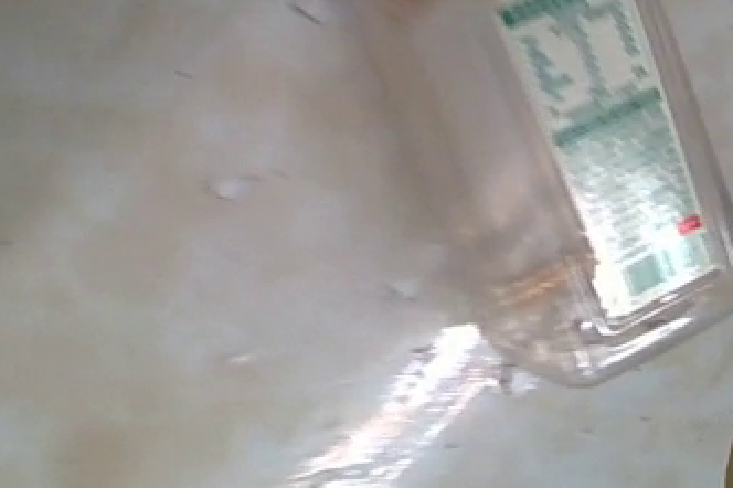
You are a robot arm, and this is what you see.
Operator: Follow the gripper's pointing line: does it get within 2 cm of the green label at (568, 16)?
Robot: no
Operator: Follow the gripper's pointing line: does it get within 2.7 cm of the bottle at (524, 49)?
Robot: no
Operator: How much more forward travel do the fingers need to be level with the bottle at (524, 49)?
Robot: 97 mm ahead.
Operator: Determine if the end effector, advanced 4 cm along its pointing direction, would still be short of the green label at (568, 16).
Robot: yes
